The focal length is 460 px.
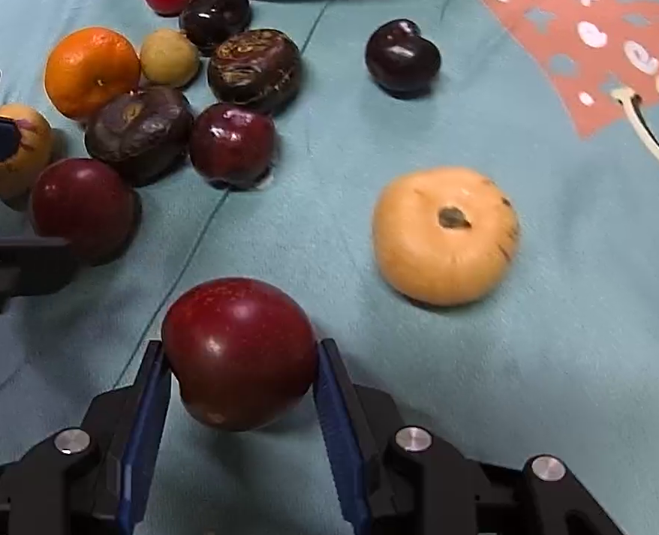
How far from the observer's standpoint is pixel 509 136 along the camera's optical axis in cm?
17.0

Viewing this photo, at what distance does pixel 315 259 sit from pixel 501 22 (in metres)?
0.148

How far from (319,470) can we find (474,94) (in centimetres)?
15.4

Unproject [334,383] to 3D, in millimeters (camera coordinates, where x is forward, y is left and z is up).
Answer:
(102, -2, -26)

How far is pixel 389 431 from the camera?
88 mm

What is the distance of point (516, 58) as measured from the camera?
18.3cm

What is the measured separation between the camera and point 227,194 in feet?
0.557

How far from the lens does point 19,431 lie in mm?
136

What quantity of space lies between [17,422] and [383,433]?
0.138m

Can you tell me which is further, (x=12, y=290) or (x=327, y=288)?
(x=327, y=288)

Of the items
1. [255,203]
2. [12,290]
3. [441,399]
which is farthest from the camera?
[255,203]

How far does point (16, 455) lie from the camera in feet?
0.434

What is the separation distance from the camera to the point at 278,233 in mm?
163

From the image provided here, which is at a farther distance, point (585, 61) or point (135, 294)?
point (585, 61)

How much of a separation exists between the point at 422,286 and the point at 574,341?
61 millimetres

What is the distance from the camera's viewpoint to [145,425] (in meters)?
0.083

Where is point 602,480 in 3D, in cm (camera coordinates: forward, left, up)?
(12.1, -9.3, -7.0)

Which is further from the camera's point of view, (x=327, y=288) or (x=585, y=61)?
(x=585, y=61)

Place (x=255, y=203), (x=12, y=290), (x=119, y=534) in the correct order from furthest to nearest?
(x=255, y=203) > (x=12, y=290) > (x=119, y=534)

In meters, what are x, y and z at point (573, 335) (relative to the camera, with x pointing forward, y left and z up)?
(0.140, -0.084, -0.024)

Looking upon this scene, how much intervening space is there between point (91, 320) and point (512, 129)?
18.0cm

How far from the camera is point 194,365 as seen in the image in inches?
4.00

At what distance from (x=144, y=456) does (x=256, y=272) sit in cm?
8.6
